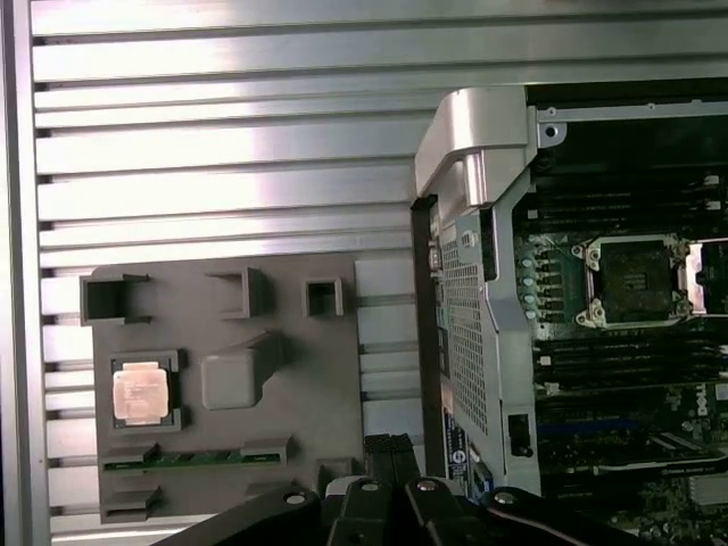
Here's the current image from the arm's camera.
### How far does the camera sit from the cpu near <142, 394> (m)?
That's 0.355m.

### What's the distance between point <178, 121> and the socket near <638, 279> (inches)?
I'd say 16.0in.

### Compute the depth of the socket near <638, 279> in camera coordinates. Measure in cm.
36.6cm from the camera.

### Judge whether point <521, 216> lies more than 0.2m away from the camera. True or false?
True.

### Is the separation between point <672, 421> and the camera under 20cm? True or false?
False.

